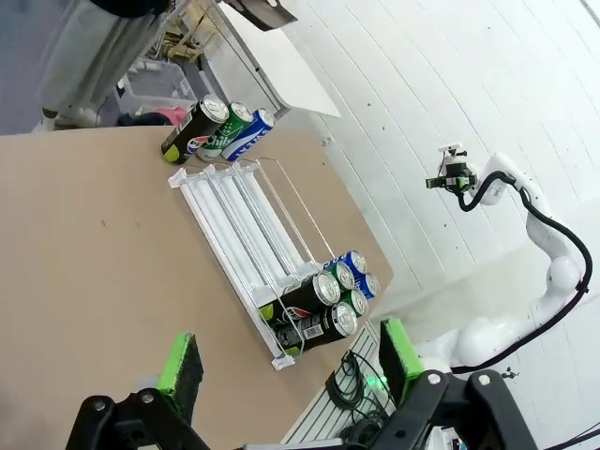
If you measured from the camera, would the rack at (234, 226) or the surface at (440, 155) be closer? rack at (234, 226)
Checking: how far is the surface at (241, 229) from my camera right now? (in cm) 63.6
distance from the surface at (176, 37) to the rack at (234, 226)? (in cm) 239.6
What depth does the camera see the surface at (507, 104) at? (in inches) 64.1
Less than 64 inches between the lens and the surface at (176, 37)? no
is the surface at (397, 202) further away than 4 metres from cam no
